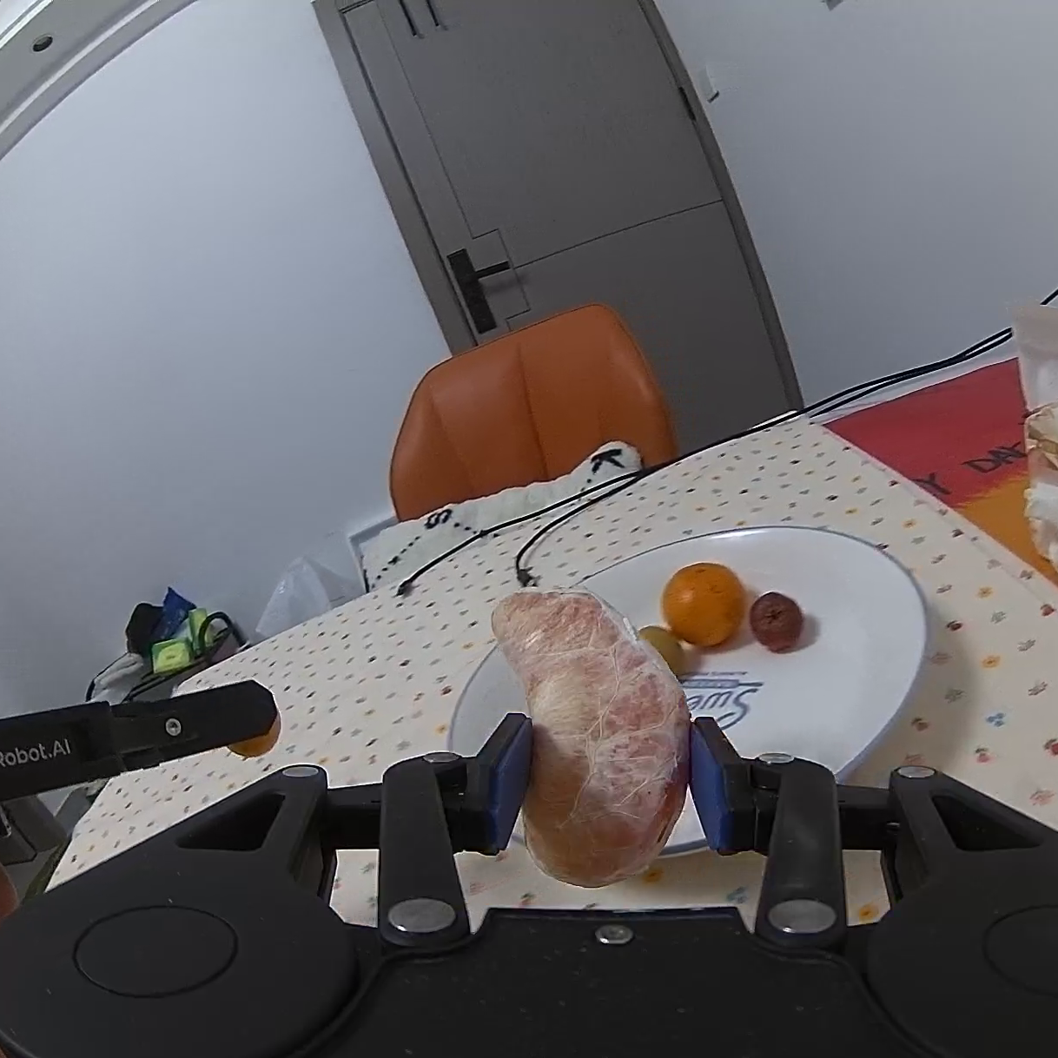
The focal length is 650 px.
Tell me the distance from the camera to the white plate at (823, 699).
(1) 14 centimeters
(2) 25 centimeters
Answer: 2
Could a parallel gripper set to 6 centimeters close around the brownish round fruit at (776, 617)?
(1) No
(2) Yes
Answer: 2
